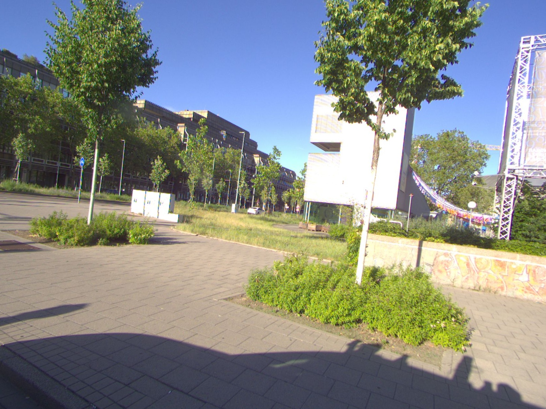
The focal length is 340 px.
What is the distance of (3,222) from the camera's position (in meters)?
10.1

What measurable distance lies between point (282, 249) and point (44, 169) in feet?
225

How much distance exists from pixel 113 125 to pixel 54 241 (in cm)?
315

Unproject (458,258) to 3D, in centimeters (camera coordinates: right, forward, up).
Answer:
(435, 787, -123)

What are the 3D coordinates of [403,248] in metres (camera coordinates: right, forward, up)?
(3.29, 8.50, -1.08)

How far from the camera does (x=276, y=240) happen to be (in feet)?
39.1

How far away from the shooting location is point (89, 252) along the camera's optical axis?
706 centimetres

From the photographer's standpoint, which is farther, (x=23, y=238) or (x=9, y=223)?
(x=9, y=223)

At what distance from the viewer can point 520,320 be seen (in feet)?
18.1

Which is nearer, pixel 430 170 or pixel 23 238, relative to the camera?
pixel 23 238

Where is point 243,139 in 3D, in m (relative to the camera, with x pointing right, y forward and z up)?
(-3.10, 35.96, 6.59)

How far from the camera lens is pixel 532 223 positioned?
1386 cm

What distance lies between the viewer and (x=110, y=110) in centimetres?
897

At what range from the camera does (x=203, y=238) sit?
1134cm

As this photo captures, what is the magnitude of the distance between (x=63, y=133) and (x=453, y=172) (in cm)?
7105

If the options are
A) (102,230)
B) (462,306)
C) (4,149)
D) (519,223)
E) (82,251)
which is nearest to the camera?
(462,306)

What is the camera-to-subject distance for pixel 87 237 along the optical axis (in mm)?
7575

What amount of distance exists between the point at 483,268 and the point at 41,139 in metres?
58.9

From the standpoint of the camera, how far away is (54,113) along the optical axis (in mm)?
53908

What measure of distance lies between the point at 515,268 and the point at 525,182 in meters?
9.95

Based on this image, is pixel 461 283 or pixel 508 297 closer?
pixel 508 297

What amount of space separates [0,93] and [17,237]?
54189 mm

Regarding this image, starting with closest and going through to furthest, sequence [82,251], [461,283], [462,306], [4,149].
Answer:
[462,306], [82,251], [461,283], [4,149]
